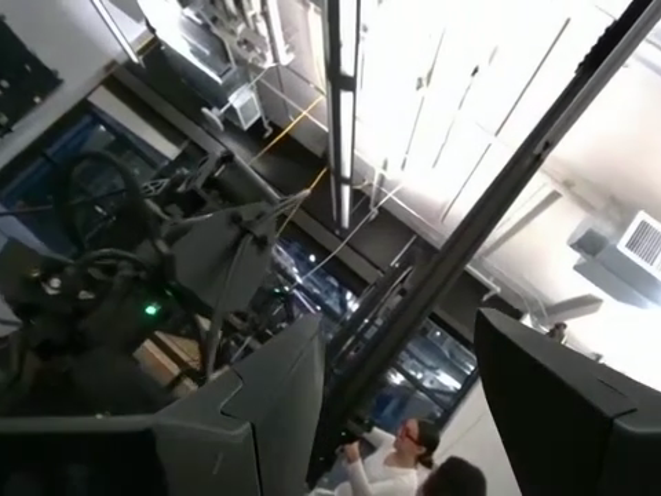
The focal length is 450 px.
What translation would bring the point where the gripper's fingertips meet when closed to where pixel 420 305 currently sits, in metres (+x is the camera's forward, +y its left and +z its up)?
(0.446, -0.097, -0.052)

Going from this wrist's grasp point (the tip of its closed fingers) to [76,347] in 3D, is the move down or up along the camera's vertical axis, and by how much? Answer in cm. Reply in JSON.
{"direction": "down", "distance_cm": 4.5}

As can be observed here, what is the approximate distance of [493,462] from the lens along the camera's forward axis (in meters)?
4.082

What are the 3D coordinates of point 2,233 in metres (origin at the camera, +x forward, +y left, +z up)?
(4.549, 3.223, 0.142)

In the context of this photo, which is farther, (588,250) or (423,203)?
(423,203)

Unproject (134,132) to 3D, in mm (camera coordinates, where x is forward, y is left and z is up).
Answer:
(4954, 2117, 1246)

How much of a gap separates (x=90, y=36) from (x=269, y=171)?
207.1cm

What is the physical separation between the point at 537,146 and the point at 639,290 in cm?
260.4

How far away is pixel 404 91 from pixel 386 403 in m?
3.028

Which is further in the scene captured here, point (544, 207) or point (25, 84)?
point (25, 84)

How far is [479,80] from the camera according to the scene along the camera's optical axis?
2800 millimetres

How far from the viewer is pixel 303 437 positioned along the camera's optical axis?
8.3cm

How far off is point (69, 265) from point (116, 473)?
29.2cm

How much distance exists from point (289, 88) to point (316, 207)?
1285 mm

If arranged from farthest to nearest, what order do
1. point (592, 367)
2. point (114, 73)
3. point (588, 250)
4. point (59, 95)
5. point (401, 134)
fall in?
point (114, 73), point (59, 95), point (401, 134), point (588, 250), point (592, 367)

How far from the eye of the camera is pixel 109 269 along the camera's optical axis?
1.033 ft

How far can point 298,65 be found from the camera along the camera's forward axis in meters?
4.017

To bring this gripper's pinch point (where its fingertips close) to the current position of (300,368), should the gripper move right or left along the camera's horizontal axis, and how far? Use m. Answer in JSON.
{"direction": "left", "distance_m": 0.022}

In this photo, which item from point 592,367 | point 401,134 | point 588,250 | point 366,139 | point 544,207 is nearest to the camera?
point 592,367

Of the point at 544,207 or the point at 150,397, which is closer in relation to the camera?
the point at 150,397

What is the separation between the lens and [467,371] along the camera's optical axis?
4.716m

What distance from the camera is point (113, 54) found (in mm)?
4712

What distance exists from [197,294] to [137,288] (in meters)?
0.059

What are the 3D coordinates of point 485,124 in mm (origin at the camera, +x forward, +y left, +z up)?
(3101, -1101, 874)

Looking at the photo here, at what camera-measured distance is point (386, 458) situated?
2143mm

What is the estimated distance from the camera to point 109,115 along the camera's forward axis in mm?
4976

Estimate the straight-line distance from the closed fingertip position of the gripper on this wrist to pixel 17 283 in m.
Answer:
0.265
